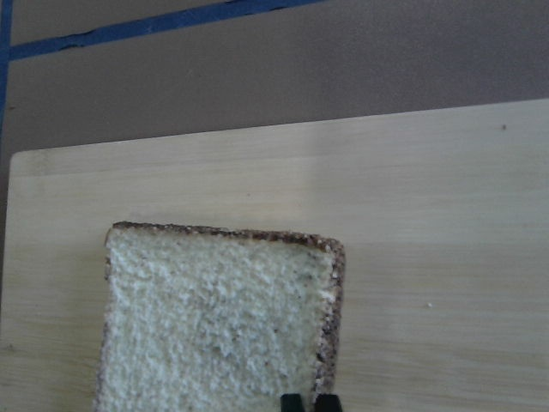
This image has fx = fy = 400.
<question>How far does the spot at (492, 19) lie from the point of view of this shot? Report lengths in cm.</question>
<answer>17.2 centimeters</answer>
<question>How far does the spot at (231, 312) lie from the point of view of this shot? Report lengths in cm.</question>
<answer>15.8 centimeters</answer>
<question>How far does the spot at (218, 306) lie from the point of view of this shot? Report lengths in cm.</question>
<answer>15.9 centimeters</answer>
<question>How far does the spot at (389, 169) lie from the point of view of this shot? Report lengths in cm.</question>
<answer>16.8 centimeters</answer>
